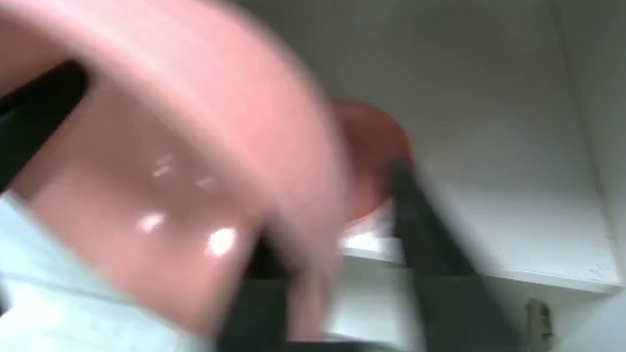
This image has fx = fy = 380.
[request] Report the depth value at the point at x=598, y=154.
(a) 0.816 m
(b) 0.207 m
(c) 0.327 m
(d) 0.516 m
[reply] (c)
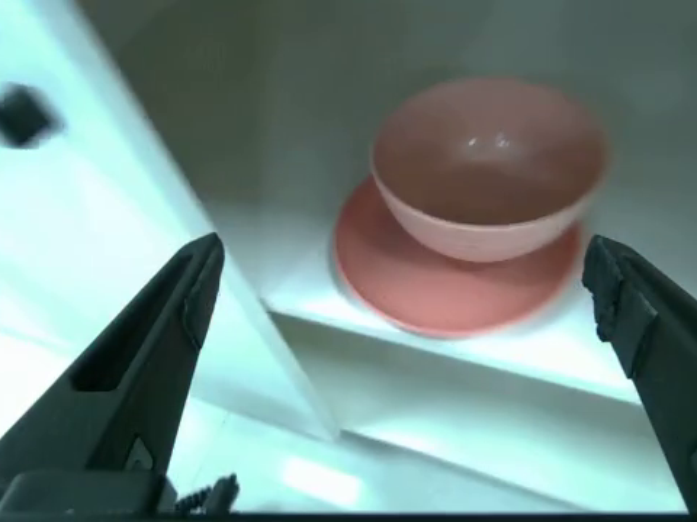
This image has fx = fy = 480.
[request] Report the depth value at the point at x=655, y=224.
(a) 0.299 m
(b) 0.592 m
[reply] (a)
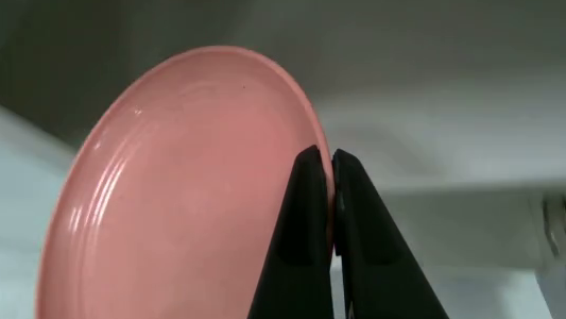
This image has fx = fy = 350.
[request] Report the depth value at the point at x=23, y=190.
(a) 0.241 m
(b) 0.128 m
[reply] (a)
